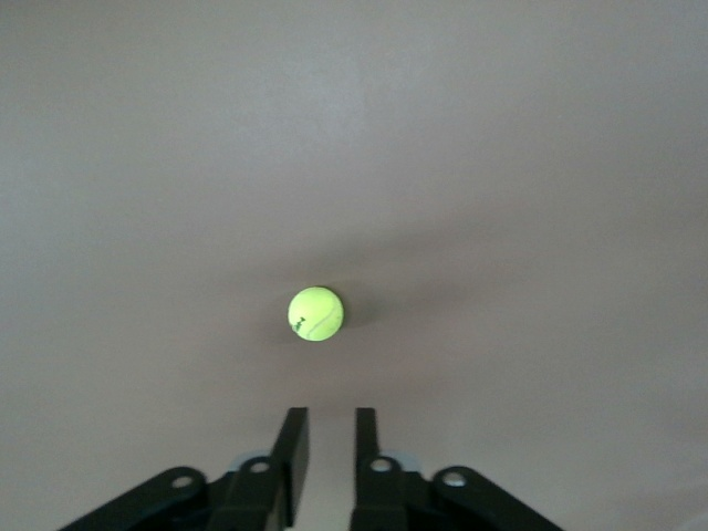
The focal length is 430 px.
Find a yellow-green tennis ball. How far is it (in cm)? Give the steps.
Position in the image: (315, 312)
Edges: (288, 313), (343, 313)
Apparent size = 343 − 288 = 55 px
Physical size ≈ 6.7 cm
Depth = focal length × physical size ÷ apparent size = 430 × 6.7 ÷ 55 = 52.4 cm
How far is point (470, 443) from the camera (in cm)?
61.7
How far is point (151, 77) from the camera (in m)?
0.490
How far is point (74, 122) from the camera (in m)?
0.502
